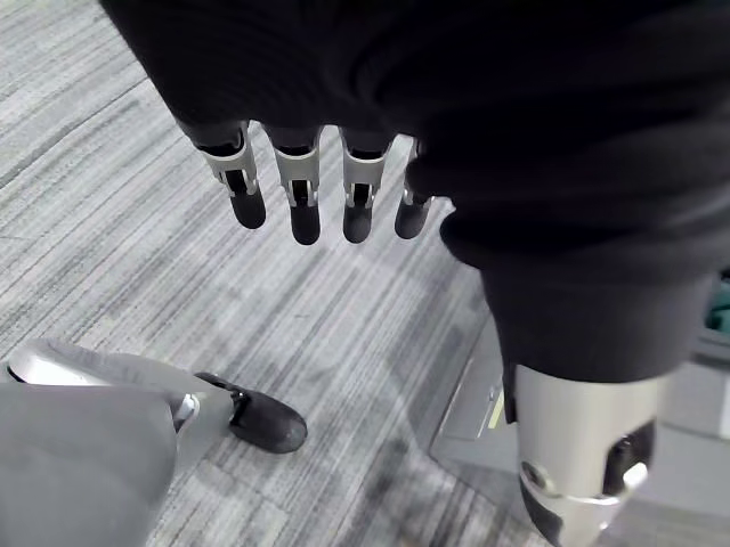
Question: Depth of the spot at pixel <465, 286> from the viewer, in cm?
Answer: 72.8 centimeters

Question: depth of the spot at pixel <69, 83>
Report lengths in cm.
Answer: 62.5 centimeters

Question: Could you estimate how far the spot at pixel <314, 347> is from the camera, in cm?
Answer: 60.3 centimeters

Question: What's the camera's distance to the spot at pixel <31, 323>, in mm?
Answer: 504 millimeters

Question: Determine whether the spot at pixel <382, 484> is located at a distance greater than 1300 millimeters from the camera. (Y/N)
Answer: N

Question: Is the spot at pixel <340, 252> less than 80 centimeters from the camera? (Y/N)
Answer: Y

